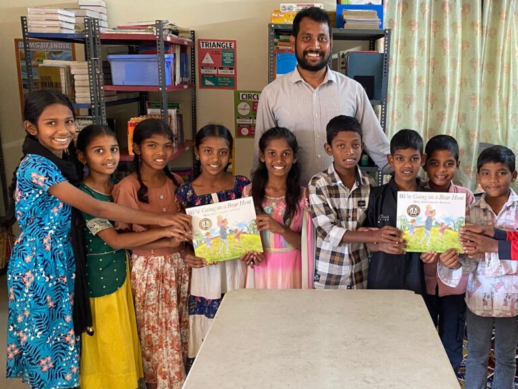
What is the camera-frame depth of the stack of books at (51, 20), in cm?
360.5
